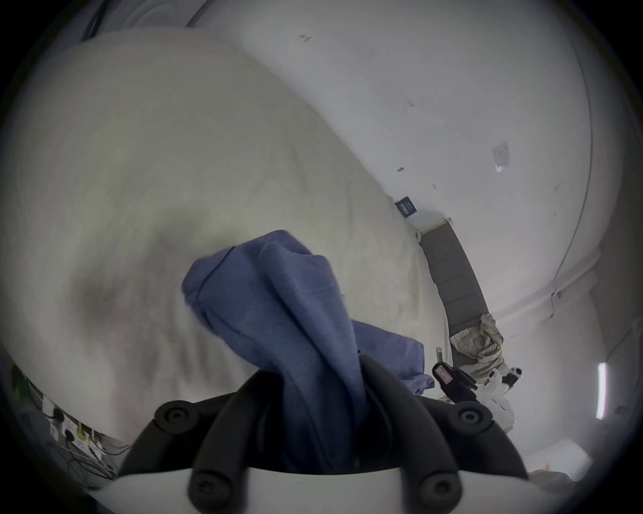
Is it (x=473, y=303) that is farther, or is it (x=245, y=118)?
(x=473, y=303)

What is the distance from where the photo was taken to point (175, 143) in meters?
0.175

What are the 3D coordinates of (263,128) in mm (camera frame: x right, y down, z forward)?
(-127, -282, 343)

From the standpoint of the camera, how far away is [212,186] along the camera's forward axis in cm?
20.8

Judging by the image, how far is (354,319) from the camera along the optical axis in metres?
0.333

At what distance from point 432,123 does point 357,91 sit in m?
0.481

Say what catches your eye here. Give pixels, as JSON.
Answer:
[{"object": "blue fabric", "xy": [278, 295]}]

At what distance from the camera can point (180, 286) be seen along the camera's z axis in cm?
14.5

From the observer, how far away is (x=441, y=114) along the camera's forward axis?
765 mm

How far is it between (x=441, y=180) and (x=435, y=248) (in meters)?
0.505

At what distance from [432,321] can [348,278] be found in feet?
2.216

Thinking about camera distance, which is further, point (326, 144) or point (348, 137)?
point (348, 137)

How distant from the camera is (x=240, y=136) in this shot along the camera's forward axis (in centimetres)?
27.8

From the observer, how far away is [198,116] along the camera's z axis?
0.704 ft

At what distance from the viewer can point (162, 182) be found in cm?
15.5

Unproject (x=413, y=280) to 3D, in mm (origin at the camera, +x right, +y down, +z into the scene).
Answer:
(382, 98, 739)

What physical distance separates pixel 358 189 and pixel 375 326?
0.489 metres

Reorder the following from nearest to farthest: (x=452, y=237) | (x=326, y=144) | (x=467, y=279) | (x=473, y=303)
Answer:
(x=326, y=144)
(x=473, y=303)
(x=467, y=279)
(x=452, y=237)
